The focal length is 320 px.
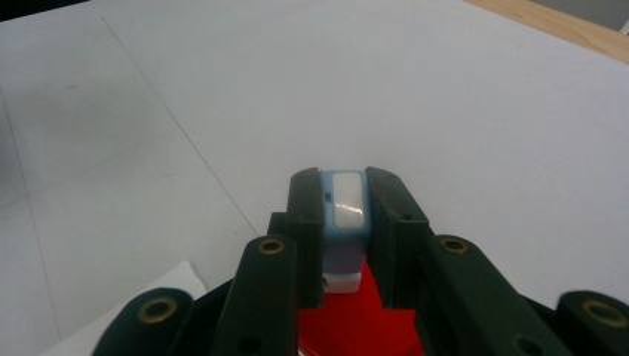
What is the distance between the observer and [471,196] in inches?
6.86

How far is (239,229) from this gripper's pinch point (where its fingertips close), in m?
0.074

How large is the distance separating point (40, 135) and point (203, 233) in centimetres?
14.5

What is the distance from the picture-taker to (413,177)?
7.22 inches

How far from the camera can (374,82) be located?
239 millimetres

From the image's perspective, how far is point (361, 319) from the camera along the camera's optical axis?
12.5 cm

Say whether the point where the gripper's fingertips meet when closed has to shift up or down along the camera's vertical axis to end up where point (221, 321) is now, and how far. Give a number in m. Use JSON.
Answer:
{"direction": "down", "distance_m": 0.016}

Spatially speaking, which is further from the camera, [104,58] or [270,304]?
[104,58]

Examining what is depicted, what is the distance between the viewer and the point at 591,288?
14.2 cm

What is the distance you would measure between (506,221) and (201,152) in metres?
0.176

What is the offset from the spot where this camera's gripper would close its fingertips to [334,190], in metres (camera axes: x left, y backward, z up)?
(0.003, 0.018, 0.003)

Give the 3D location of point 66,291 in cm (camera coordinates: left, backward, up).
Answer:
(11.4, -14.7, -5.3)

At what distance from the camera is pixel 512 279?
145mm

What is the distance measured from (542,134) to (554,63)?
0.294ft

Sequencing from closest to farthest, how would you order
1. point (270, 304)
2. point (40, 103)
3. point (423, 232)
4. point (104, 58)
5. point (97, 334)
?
point (270, 304) < point (423, 232) < point (97, 334) < point (40, 103) < point (104, 58)

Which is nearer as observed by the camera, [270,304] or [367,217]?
[270,304]

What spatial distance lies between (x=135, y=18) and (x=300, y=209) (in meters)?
0.326

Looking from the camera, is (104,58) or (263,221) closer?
(263,221)

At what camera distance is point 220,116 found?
22.0 centimetres

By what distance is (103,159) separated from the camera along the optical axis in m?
0.198

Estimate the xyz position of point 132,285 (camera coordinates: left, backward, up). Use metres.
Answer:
(0.084, -0.148, -0.050)

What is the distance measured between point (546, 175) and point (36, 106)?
0.340 metres

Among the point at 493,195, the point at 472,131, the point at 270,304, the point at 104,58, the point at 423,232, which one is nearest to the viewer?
the point at 270,304

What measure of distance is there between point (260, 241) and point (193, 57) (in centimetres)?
24.1

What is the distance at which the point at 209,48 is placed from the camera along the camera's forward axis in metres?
0.274

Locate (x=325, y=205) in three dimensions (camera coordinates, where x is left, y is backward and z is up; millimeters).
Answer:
(-3, -92, -8)

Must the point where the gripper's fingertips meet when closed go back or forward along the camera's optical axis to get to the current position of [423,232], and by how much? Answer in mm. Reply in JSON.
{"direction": "back", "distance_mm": 38}
